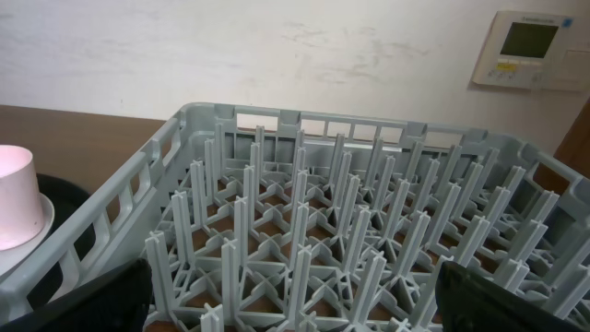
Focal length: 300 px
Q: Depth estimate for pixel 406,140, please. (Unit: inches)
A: Roughly 17.8 in from the viewpoint.
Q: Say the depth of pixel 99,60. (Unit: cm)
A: 56.4 cm or so.
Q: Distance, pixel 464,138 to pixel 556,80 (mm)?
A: Around 273 mm.
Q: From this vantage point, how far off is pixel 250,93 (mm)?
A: 587 mm, roughly.
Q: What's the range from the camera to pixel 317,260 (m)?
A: The depth is 0.315 m.
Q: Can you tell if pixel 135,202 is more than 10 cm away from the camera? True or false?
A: True.
